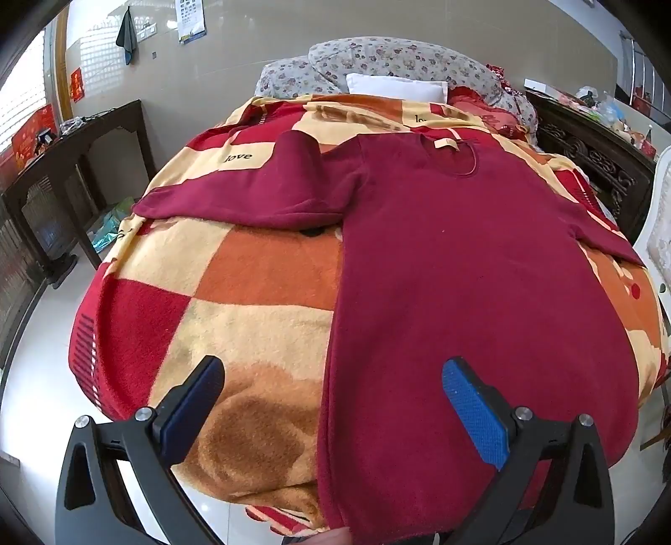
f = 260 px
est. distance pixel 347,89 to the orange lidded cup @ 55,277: not in this picture
checked fleece blanket (x, y): 260,268
